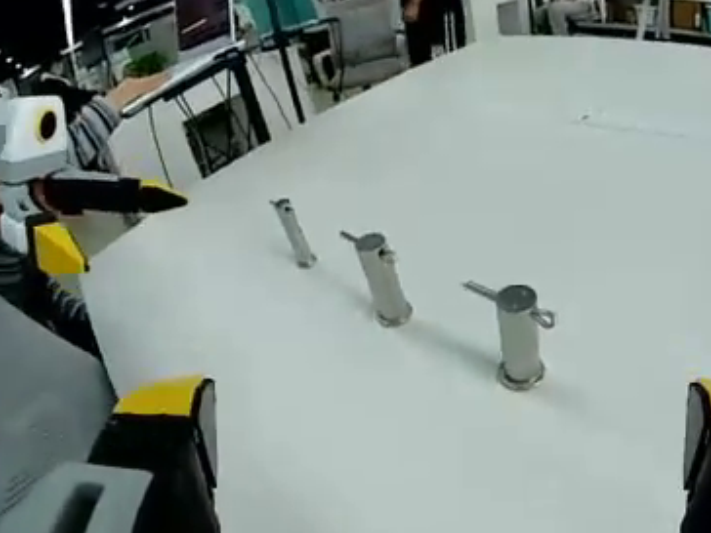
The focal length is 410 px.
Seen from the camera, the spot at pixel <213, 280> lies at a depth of 398 mm.
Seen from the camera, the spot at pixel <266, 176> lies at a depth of 570 mm.
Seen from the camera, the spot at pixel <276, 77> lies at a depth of 2086 mm.
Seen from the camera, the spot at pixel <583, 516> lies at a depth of 145 mm.
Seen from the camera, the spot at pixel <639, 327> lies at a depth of 210 mm.
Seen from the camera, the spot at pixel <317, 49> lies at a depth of 2523 mm.
